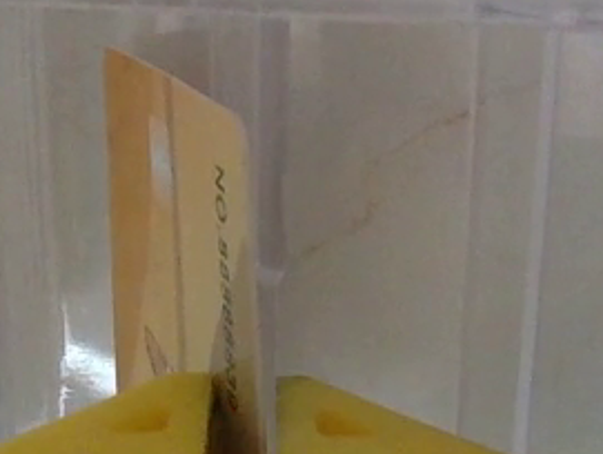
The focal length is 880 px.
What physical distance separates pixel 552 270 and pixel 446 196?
0.02 m

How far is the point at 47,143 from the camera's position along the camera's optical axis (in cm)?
13.1

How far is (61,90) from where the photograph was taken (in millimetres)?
128

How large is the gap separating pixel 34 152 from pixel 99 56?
1.9 cm

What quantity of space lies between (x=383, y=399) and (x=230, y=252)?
0.07 m

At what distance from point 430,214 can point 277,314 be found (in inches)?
1.11

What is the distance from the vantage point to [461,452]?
0.08 metres

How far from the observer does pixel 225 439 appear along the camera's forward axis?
8.6 centimetres

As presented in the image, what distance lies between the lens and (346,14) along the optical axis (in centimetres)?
12.1

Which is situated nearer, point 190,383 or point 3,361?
point 190,383

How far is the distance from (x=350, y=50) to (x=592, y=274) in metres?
0.05

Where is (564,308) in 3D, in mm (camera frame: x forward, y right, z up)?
(136, 39, -12)

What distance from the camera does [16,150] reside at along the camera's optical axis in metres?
0.13

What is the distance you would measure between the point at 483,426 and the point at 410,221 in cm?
3.5

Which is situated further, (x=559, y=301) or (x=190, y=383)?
(x=559, y=301)

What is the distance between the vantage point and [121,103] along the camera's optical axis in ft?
0.38

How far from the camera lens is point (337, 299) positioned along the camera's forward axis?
0.451 feet

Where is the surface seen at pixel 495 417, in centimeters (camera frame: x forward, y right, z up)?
(14.3, 3.0, -2.9)

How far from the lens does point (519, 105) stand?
0.413 feet

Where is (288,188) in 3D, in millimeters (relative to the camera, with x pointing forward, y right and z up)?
(131, -2, 6)

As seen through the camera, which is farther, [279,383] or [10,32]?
[10,32]
